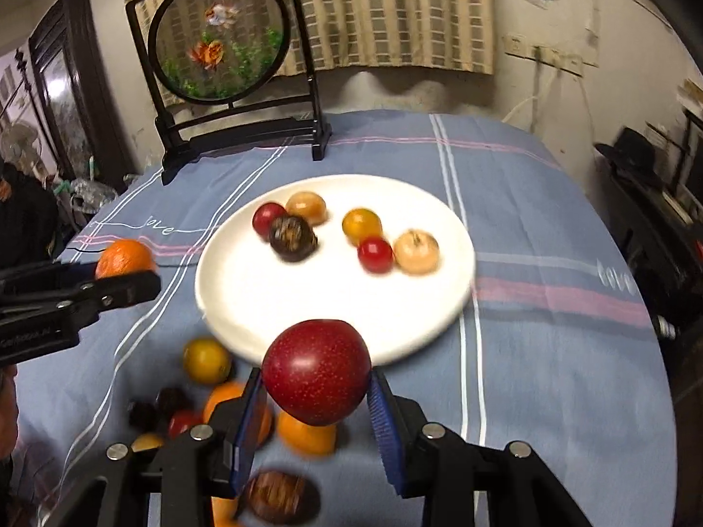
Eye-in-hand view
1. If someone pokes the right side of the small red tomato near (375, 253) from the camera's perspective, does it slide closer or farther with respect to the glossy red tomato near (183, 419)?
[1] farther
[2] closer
2
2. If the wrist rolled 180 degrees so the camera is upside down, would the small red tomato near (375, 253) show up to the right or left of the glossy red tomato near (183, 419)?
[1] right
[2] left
2
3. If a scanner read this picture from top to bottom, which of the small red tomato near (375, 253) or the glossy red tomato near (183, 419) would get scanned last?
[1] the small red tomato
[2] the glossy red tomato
2
